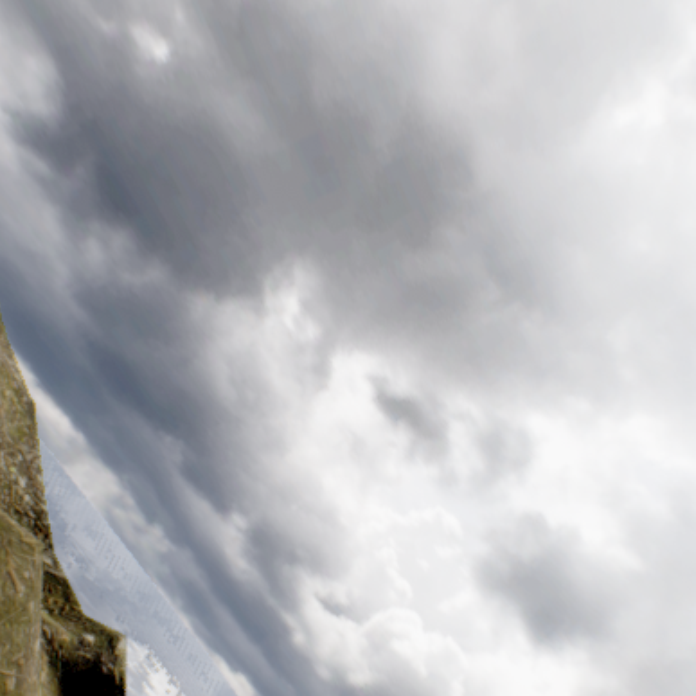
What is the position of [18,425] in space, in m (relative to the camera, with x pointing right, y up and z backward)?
(-32.03, -8.40, -58.52)

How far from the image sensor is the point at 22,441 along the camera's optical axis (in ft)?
188

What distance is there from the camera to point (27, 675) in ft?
83.0

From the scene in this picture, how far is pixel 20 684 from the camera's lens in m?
24.1

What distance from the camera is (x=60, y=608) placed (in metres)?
44.9

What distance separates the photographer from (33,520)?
51574 millimetres

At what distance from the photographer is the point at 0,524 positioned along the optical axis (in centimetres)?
2660

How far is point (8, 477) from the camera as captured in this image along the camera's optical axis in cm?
5149

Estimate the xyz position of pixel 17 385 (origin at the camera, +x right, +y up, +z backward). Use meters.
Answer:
(-33.82, -4.81, -62.19)

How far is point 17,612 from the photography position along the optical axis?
82.8 ft

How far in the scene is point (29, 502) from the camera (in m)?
52.7
